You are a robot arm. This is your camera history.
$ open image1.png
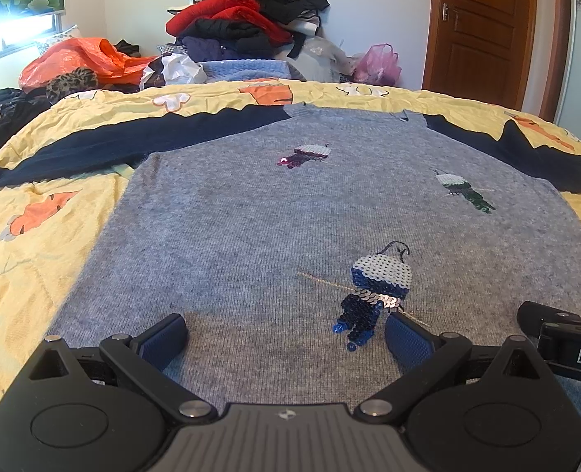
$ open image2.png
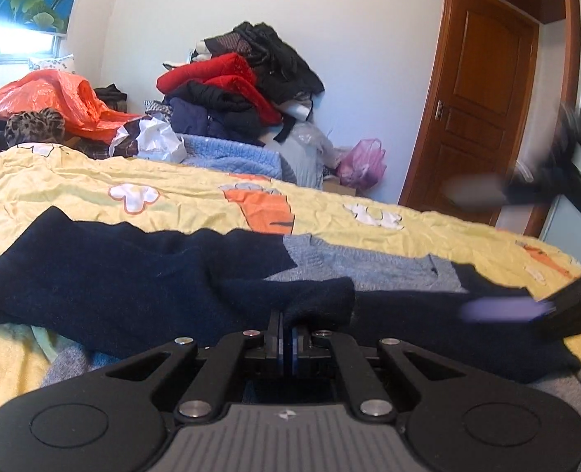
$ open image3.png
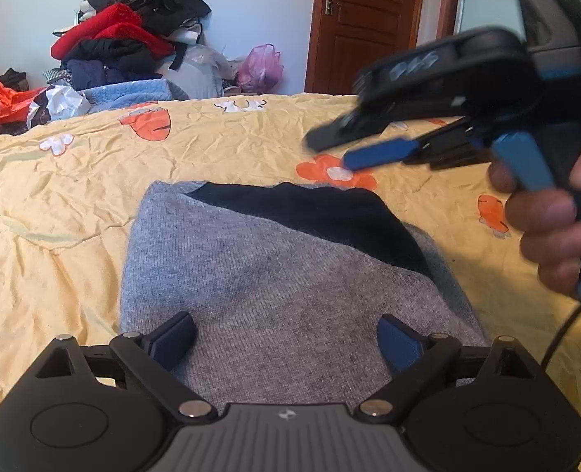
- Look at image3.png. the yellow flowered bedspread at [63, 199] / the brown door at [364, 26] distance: 2444 mm
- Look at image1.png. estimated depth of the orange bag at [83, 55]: 636 mm
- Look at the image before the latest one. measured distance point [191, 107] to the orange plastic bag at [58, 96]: 858 mm
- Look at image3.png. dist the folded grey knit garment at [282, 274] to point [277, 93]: 2310 mm
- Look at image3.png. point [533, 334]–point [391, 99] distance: 212 mm
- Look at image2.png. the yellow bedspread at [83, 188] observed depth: 297 mm
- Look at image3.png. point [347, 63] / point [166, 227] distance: 2403 mm
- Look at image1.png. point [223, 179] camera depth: 243 mm
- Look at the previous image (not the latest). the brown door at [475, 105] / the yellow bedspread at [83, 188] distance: 2446 mm
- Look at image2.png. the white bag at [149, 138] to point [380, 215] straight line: 505 mm
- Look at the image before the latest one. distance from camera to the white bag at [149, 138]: 606 mm
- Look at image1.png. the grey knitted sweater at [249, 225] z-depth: 197 mm
